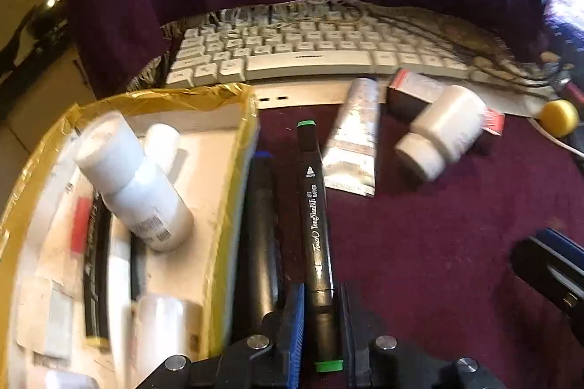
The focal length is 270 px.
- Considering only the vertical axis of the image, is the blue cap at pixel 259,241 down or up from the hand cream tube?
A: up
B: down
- B
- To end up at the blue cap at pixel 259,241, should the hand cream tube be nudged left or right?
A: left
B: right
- A
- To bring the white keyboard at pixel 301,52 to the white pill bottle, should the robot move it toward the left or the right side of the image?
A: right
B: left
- A
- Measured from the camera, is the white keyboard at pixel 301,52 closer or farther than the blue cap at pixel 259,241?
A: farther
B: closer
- A
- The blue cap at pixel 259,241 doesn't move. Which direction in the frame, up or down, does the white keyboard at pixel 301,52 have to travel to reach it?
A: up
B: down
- B
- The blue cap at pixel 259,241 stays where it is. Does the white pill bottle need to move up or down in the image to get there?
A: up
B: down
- B
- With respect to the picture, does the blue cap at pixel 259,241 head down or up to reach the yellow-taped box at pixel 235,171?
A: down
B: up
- B
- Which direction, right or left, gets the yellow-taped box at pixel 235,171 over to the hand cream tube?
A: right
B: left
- A
